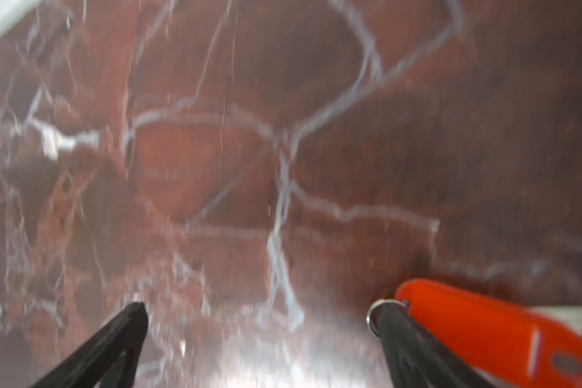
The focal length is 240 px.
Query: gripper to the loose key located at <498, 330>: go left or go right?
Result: The answer is right.
